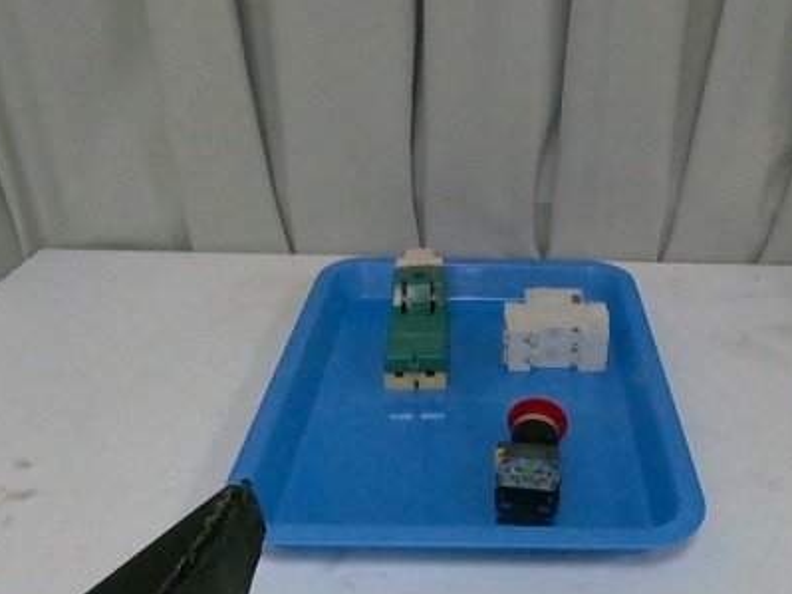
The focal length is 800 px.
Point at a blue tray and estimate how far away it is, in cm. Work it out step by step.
Pixel: (360, 463)
Opposite edges: (262, 401), (672, 407)
Apparent span = √((672 - 262)² + (407 - 401)²) = 410 px
True span ≈ 25.9 cm
Depth = focal length × true span / apparent span = 800 × 25.9 / 410 = 50.5 cm
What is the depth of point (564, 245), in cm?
73.7
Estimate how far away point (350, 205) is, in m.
0.712
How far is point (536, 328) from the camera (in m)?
0.573
